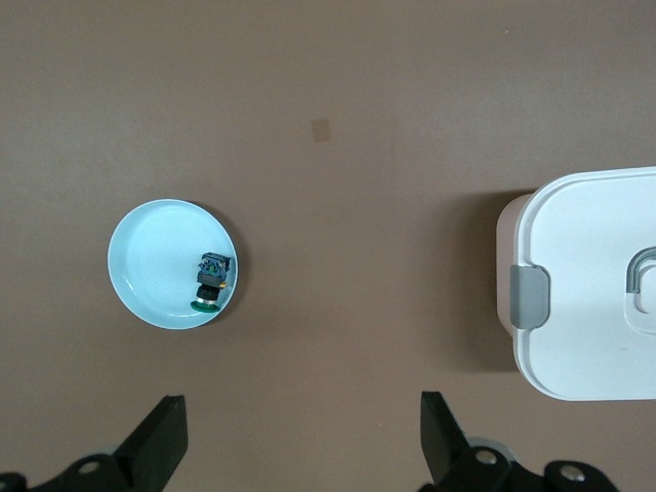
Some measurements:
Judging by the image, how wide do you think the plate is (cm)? 18.6cm
